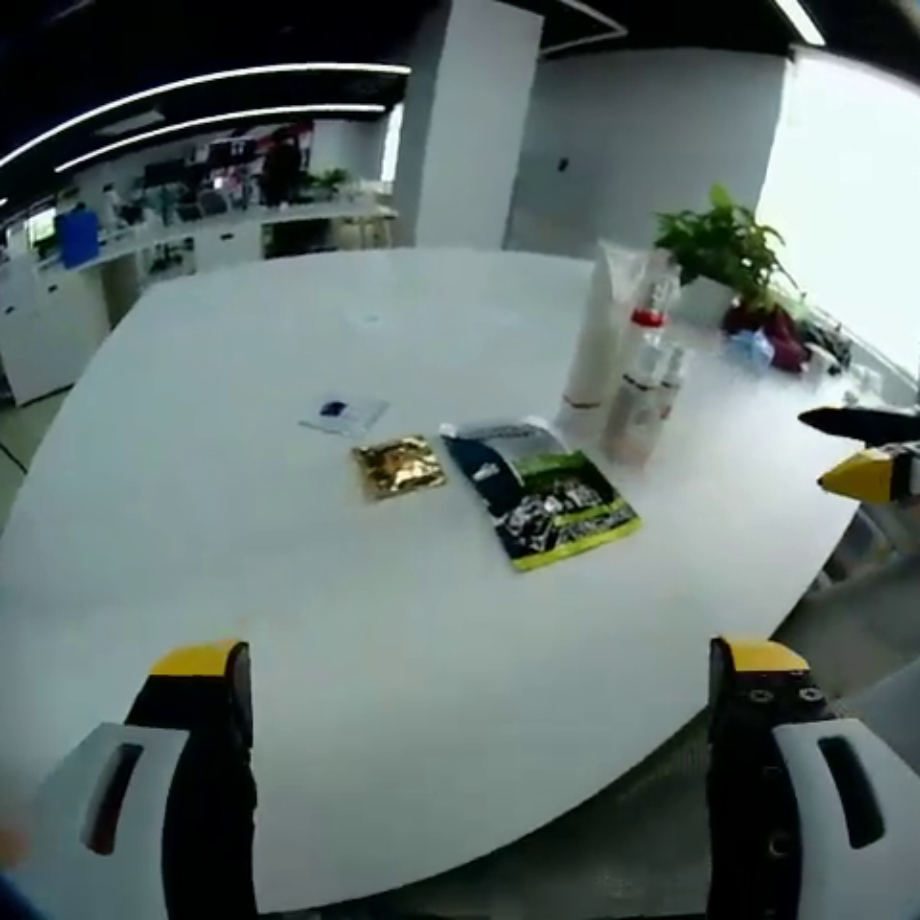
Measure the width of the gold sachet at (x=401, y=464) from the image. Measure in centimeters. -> 6 centimeters
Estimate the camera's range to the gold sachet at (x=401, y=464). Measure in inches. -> 13 inches
